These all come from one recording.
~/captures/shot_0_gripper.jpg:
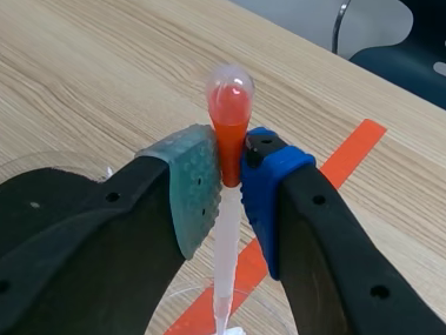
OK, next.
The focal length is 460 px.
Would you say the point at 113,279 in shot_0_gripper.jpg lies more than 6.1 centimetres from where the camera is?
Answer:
Yes
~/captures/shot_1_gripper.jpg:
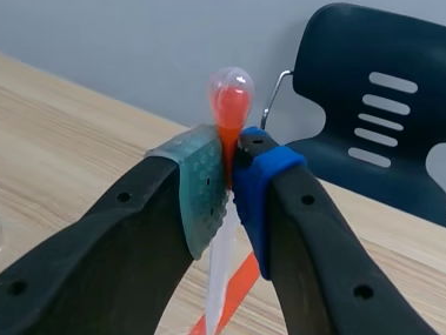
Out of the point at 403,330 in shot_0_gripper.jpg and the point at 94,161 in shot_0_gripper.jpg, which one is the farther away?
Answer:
The point at 94,161 in shot_0_gripper.jpg
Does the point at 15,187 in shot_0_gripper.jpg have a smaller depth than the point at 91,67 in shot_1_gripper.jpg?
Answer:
Yes
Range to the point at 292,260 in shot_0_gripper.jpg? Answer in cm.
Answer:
9.0 centimetres
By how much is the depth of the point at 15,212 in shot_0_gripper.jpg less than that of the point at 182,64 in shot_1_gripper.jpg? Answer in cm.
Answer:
91.4 centimetres
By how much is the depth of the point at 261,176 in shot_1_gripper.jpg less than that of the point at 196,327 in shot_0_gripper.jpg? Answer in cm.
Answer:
14.2 centimetres
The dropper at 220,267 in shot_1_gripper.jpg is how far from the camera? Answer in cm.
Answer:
15.2 centimetres
